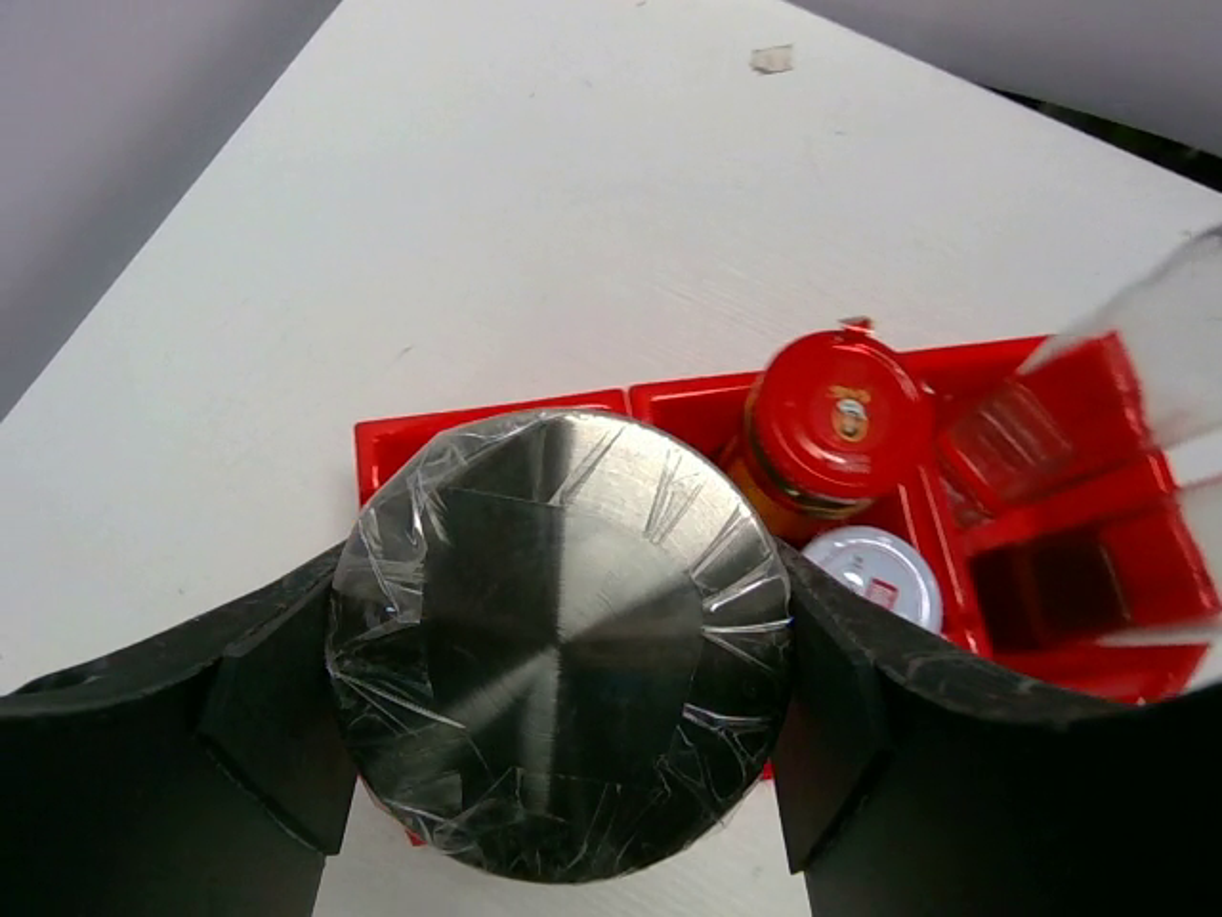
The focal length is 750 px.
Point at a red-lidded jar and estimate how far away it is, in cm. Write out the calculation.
Location: (837, 421)
Edge pixels: (774, 361), (876, 497)
Size in the image = √((876 − 774)² + (497 − 361)²) = 170 px
Real size ≈ 6.1 cm
Distance = focal length × real size ÷ size in the image = 750 × 6.1 ÷ 170 = 26.9 cm
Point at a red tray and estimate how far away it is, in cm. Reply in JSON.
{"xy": [1121, 507], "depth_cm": 34.9}
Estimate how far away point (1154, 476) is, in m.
0.336
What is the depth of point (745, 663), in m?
0.106
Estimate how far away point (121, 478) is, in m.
0.389
